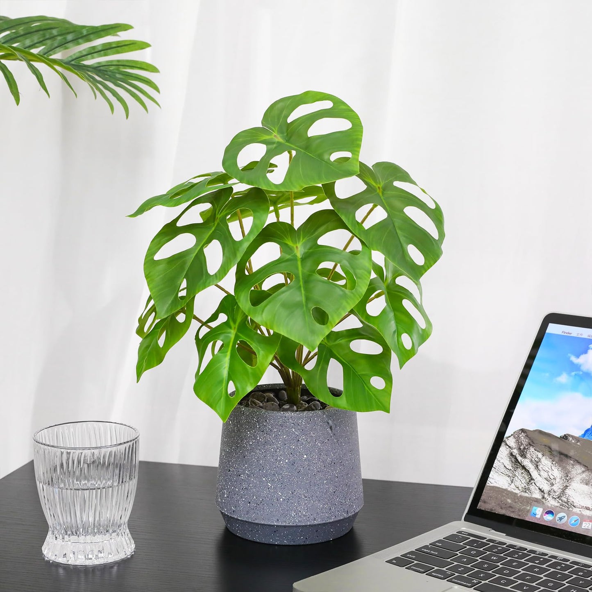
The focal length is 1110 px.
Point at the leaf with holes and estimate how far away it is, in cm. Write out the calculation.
Position in the image: (305, 285)
Edges: (258, 322), (344, 227)
Apparent size = sqrt((344 - 258)^2 + (322 - 227)^2) = 128 px
Real size: about 10.1 cm
Distance = focal length * real size / apparent size = 1110 * 10.1 / 128 = 87.6 cm
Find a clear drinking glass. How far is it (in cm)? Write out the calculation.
Position in the image: (86, 490)
Edges: (86, 421), (87, 565)
Apparent size = sqrt((87 - 86)^2 + (565 - 421)^2) = 144 px
Real size: about 11.4 cm
Distance = focal length * real size / apparent size = 1110 * 11.4 / 144 = 87.9 cm
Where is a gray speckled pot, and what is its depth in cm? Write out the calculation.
Position in the image: (289, 474)
Edges: (218, 476), (360, 472)
Apparent size = sqrt((360 - 218)^2 + (476 - 472)^2) = 142 px
Real size: about 11.8 cm
Distance = focal length * real size / apparent size = 1110 * 11.8 / 142 = 92.2 cm
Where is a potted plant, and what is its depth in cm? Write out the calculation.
Position in the image: (291, 308)
Edges: (277, 542), (309, 91)
Apparent size = sqrt((309 - 277)^2 + (542 - 91)^2) = 452 px
Real size: about 37.2 cm
Distance = focal length * real size / apparent size = 1110 * 37.2 / 452 = 91.4 cm
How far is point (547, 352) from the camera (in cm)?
96.9
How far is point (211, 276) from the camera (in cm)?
87.9
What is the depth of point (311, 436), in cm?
91.2
